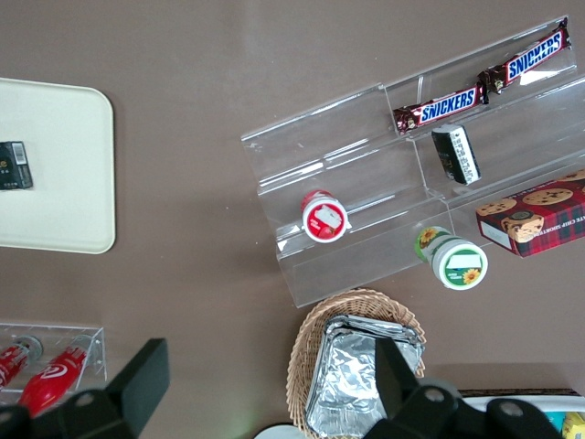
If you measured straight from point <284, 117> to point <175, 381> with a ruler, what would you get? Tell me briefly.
The direct distance between point <284, 117> and point <175, 381> works out to 50.8 centimeters.
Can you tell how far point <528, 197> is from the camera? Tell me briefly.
The distance between the lens and point <528, 197> is 41.8 centimeters.
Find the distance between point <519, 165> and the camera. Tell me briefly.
Measured from the camera, point <519, 165> is 57.4 centimeters away.
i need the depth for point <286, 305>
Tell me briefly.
The range from the camera to point <286, 305> is 63.5 centimeters.
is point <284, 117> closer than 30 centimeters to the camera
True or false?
False
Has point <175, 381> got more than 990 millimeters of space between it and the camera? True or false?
False
